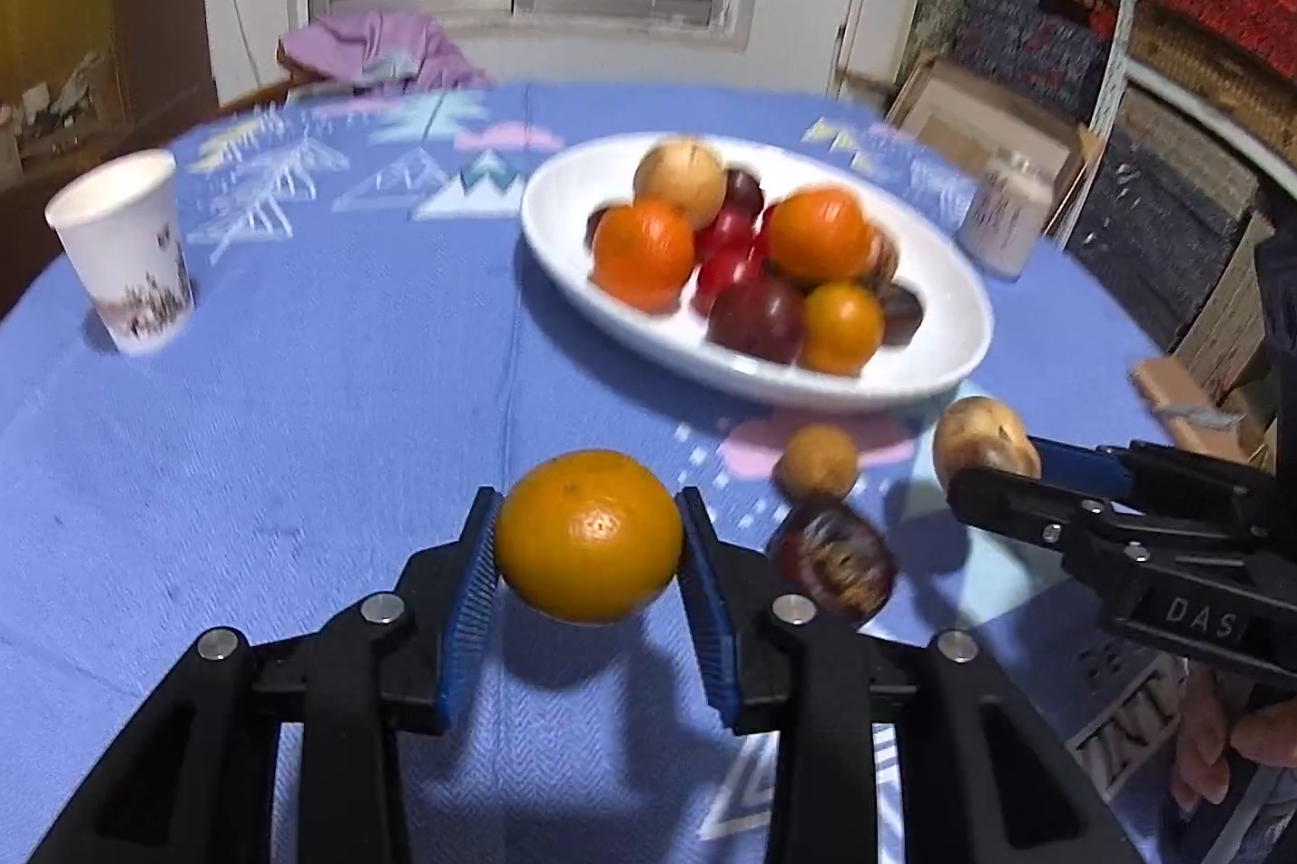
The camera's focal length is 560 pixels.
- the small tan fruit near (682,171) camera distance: 9.4 in
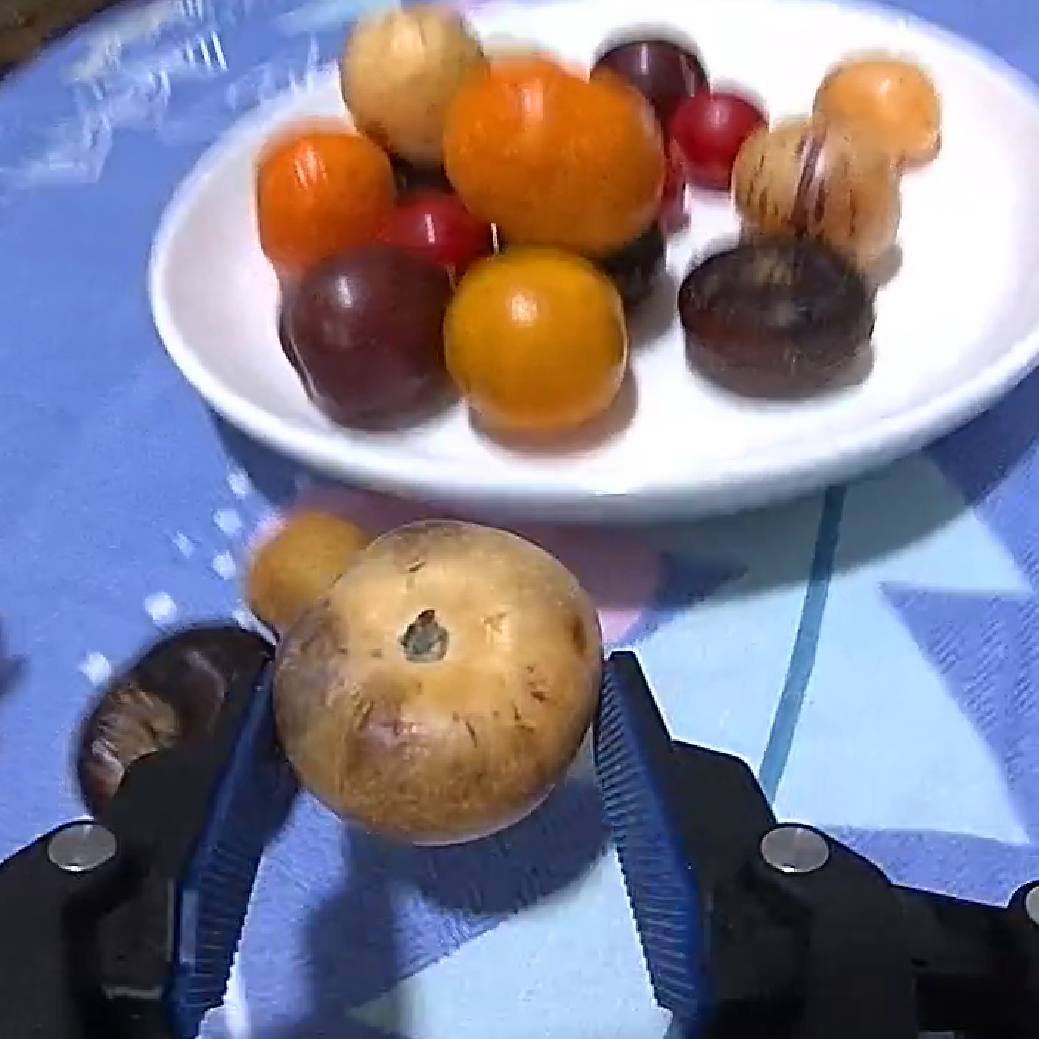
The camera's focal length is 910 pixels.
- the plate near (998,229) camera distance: 8.0 in
